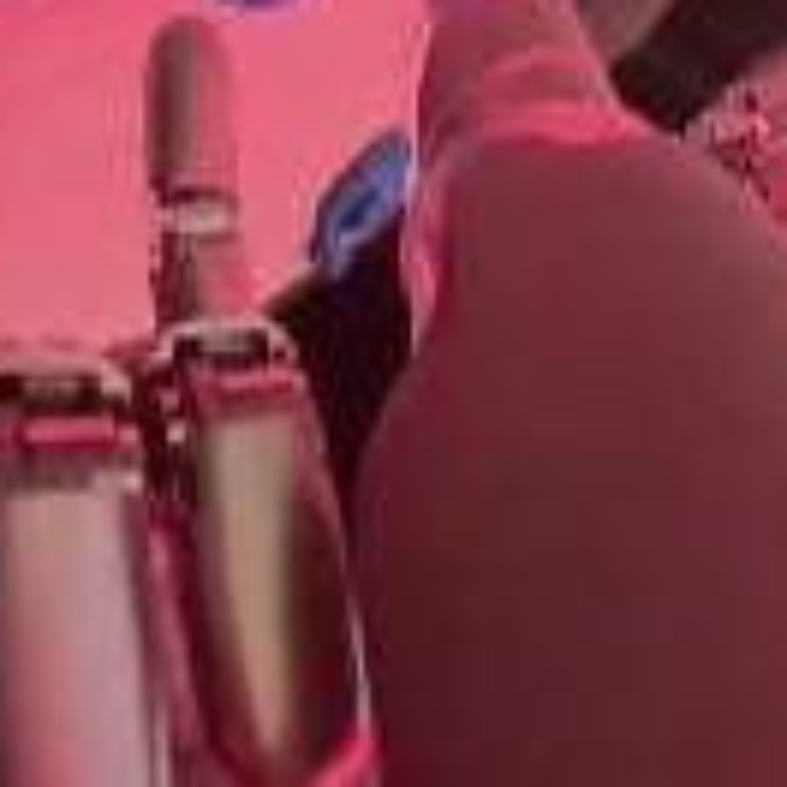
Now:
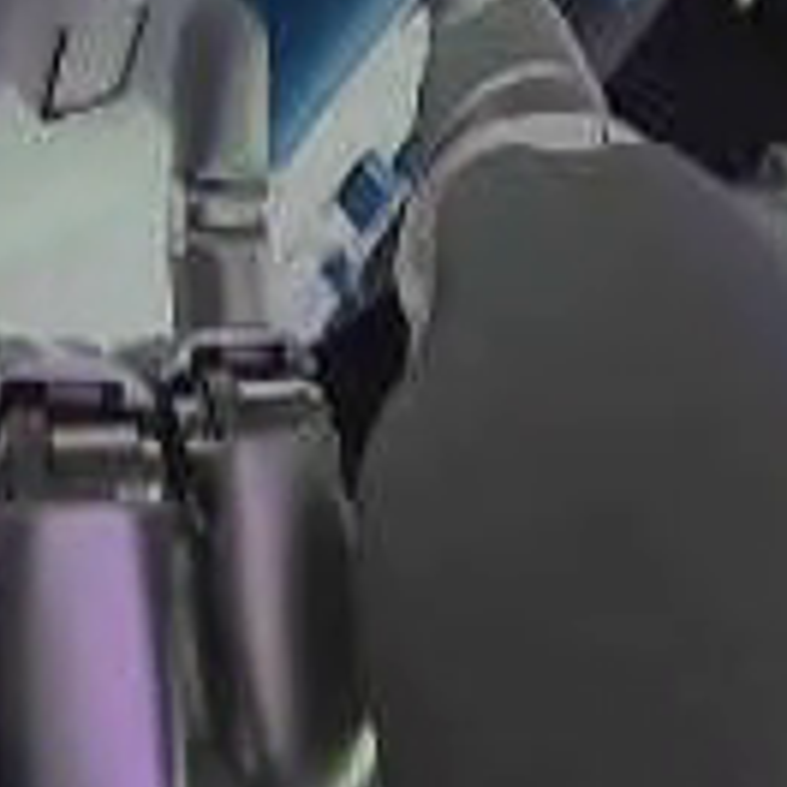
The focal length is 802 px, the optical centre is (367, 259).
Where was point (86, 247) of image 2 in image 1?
[315, 10]
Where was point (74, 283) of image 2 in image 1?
[300, 44]
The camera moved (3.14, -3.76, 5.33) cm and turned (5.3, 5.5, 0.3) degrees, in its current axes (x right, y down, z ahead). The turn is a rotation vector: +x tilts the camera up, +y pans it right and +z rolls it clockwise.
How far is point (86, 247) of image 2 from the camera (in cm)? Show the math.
Match in image 1: (315, 10)
Lens distortion: too large to triangulate
Depth ≈ 19.9 cm
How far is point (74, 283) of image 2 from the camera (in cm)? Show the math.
Match in image 1: (300, 44)
Lens distortion: too large to triangulate
Depth ≈ 20.7 cm
